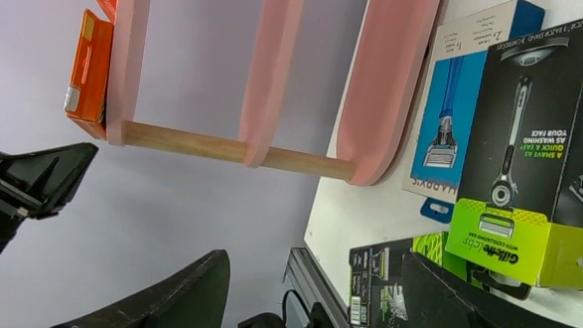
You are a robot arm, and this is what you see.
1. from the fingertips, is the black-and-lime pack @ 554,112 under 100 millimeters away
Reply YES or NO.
NO
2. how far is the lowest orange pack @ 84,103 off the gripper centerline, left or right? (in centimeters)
Just about 21.7 centimeters to the left.
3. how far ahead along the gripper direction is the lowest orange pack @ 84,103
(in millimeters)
Around 228 millimeters to go.
